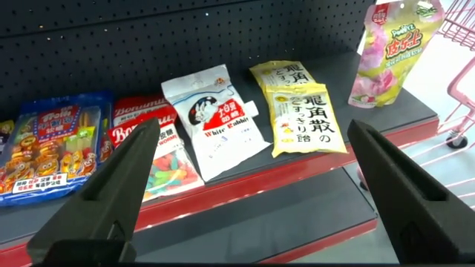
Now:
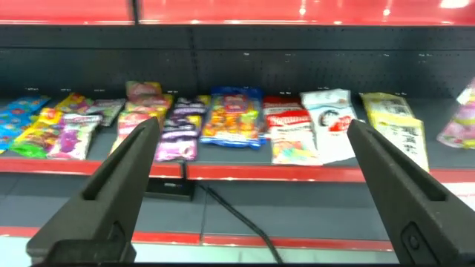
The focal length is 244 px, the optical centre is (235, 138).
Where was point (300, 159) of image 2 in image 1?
[169, 185]
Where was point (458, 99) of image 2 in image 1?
[358, 51]
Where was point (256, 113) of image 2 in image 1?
[93, 129]
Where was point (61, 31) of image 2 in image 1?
out of view
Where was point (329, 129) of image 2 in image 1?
[205, 126]
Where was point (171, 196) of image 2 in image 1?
out of view
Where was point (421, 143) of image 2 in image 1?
[331, 113]
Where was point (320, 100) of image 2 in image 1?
[190, 87]
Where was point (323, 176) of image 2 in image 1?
[212, 199]
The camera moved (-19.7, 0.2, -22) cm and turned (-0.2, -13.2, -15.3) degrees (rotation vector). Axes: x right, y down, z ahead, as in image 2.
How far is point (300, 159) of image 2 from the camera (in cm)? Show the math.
Same point in image 1: (169, 185)
Lens distortion: small
Without the rotation = (169, 185) rotated by (0.2, 13.2, 15.3) degrees = (217, 171)
Shift in x = 217 − 300 = -83 px
Pixels from centre = 217 − 235 = -18 px
Depth = (focal length × move right − pixels from centre × move ahead) / shift = (244 × (-19.7) − (-18) × (-22)) / (-83) = (-4806.8 − 396) / (-83) = -5202.8 / (-83) = 62.7 cm
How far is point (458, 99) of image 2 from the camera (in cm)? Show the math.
Same point in image 1: (358, 51)
Lens distortion: small
Without the rotation = (358, 51) rotated by (0.2, 13.2, 15.3) degrees = (463, 85)
Shift in y = 85 − 99 = -14 px
Pixels from centre = 85 − 138 = -53 px
Depth = (focal length × move down − pixels from centre × move ahead) / shift = (244 × 0.2 − (-53) × (-22)) / (-14) = (48.8 − 1166) / (-14) = -1117.2 / (-14) = 79.8 cm
